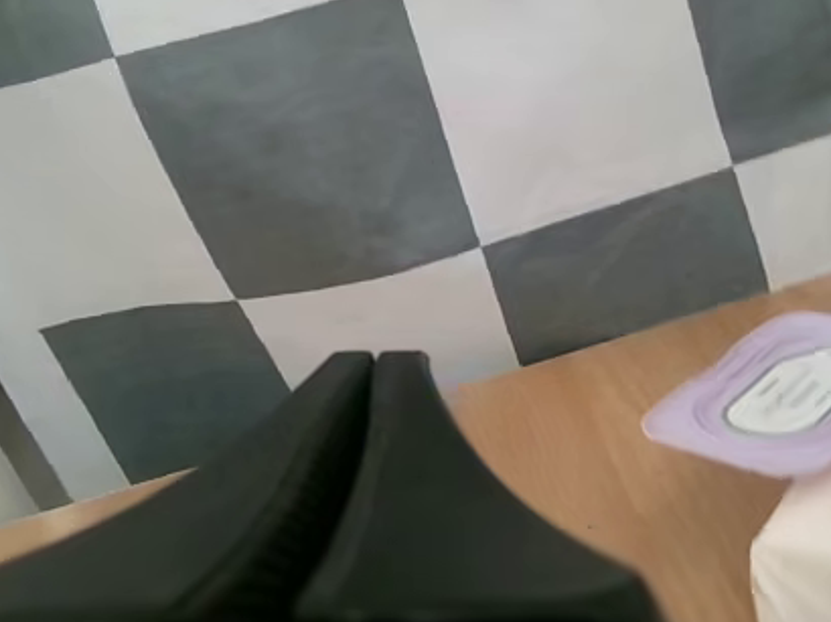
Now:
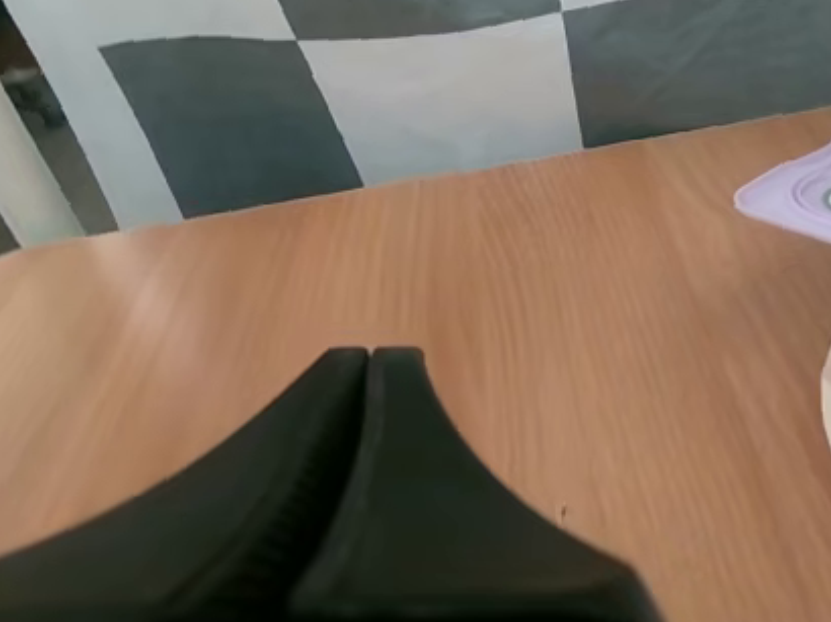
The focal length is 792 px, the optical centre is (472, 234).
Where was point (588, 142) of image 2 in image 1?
[524, 360]
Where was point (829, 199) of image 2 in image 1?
[728, 414]
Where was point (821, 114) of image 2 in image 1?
[732, 309]
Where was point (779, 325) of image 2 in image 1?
[716, 533]
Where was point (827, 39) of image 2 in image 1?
[724, 242]
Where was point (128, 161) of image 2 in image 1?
[78, 431]
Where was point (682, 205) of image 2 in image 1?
[615, 416]
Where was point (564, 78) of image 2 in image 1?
[491, 305]
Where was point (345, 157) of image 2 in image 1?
hidden
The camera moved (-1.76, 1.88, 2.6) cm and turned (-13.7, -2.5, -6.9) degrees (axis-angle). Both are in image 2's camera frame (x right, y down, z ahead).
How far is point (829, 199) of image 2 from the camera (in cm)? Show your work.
Same point in image 1: (728, 414)
Lens distortion: small
Corrected for the turn = (728, 414) rotated by (13.7, 2.5, 6.9) degrees = (747, 254)
Parallax in x = 747 - 829 = -82 px
Pixels from centre = 747 - 472 = 275 px
Depth = (focal length * move right - pixels from centre * move ahead) / parallax = (792 * (-1.76) - 275 * 2.6) / (-82) = (-1393.92 - 715) / (-82) = -2108.92 / (-82) = 25.7 cm
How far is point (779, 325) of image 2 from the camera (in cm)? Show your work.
Same point in image 1: (716, 533)
Lens distortion: small
Corrected for the turn = (716, 533) rotated by (13.7, 2.5, 6.9) degrees = (713, 361)
Parallax in x = 713 - 779 = -66 px
Pixels from centre = 713 - 472 = 241 px
Depth = (focal length * move right - pixels from centre * move ahead) / parallax = (792 * (-1.76) - 241 * 2.6) / (-66) = (-1393.92 - 626.6) / (-66) = -2020.52 / (-66) = 30.6 cm
